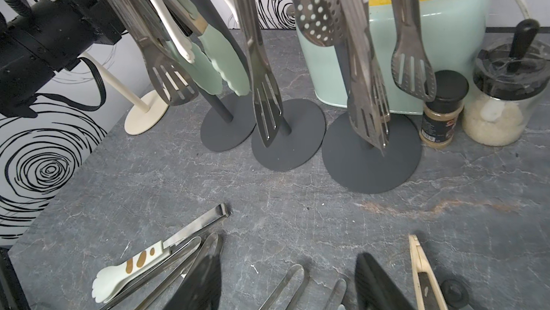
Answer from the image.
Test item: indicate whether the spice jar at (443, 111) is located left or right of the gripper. right
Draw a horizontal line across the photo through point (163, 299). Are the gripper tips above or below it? above
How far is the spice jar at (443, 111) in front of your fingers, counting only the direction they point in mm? about 193 mm
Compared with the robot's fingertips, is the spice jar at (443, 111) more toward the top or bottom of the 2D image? top
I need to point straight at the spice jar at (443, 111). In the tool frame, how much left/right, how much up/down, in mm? right: 171 mm, down: 26 mm
